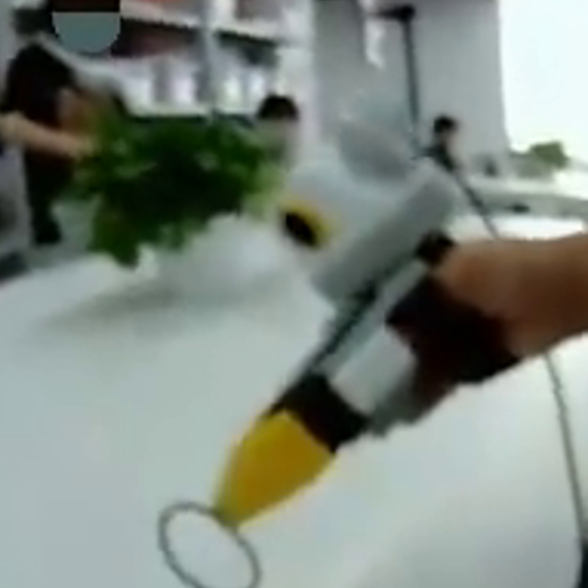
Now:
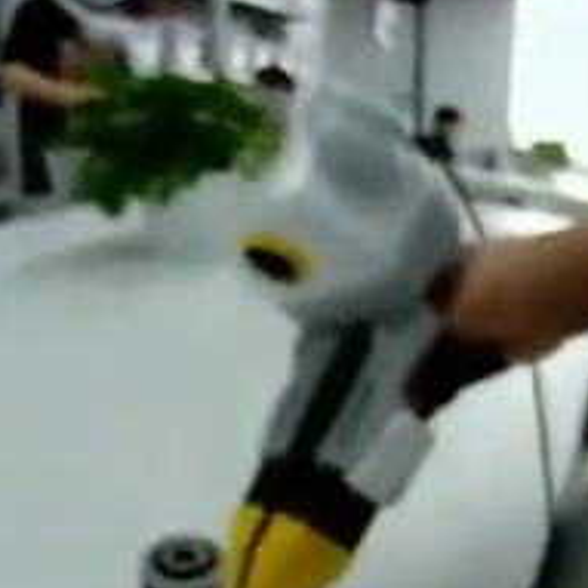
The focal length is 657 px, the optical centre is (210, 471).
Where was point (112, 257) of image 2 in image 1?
[131, 306]
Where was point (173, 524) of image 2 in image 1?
[219, 584]
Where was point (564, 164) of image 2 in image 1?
[563, 163]
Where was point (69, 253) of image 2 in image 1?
[88, 305]
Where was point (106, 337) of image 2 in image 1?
[133, 394]
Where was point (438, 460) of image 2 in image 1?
[468, 497]
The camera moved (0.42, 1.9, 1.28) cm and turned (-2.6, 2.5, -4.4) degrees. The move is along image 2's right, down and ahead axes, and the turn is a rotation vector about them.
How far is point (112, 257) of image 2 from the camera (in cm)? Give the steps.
Match in image 1: (131, 306)
Lens distortion: too large to triangulate
Depth by eye ≈ 95.1 cm
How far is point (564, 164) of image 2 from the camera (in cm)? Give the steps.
Match in image 1: (563, 163)
Lens distortion: too large to triangulate
Depth by eye ≈ 340.1 cm
